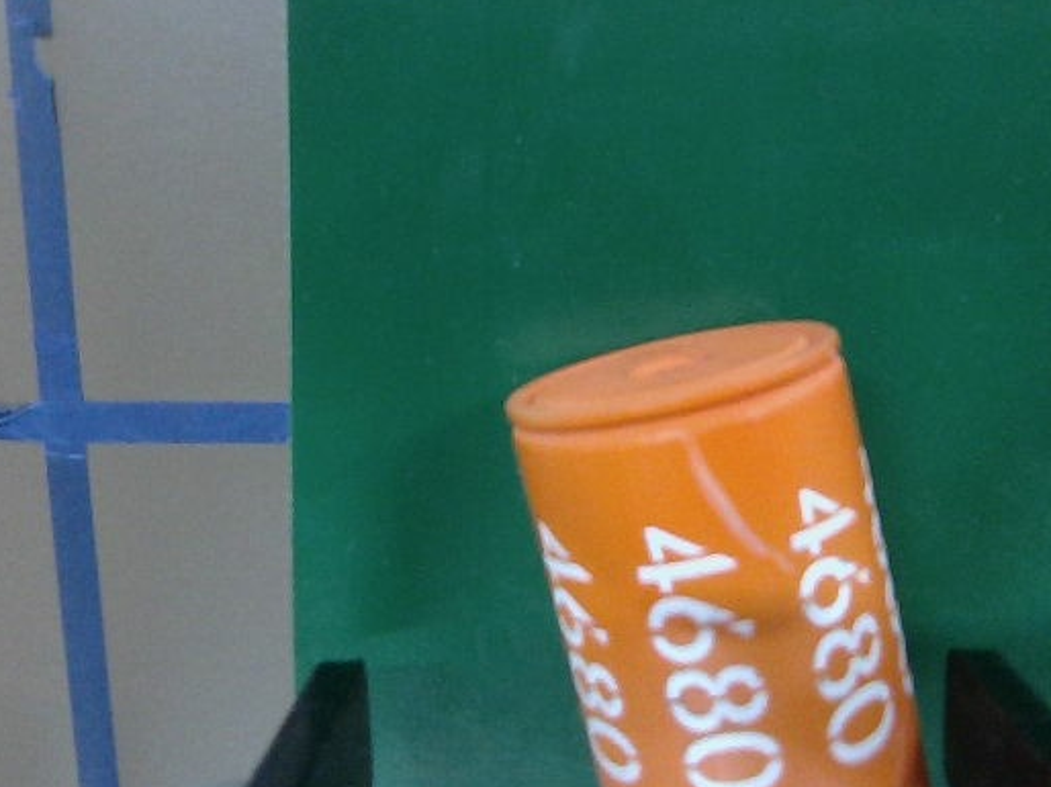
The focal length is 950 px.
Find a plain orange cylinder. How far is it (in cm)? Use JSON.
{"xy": [696, 477], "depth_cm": 12.1}
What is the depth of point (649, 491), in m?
0.122
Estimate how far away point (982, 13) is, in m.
0.140
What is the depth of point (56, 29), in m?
0.211
